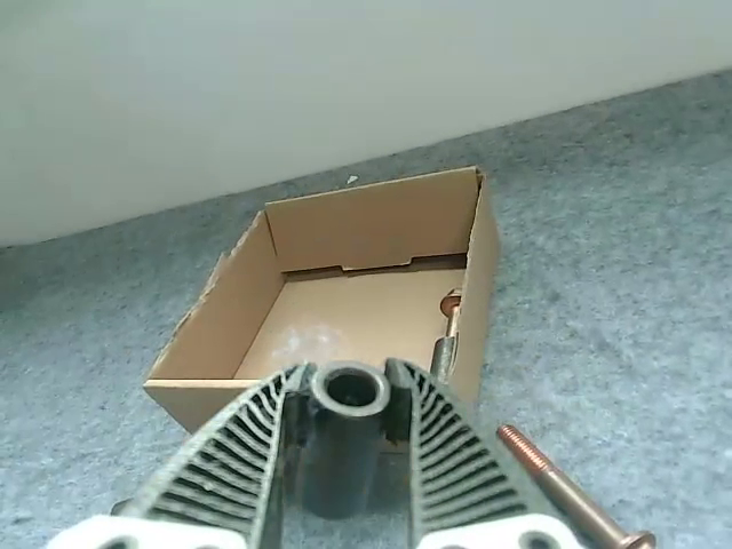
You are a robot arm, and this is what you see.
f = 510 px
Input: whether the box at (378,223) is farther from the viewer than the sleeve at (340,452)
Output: yes
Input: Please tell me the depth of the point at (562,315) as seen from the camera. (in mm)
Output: 260 mm
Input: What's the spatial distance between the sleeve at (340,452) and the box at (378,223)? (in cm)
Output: 22.2 cm
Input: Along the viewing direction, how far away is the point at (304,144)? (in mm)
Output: 480 mm
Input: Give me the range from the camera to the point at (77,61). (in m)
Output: 0.462 m
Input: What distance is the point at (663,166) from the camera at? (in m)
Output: 0.319 m
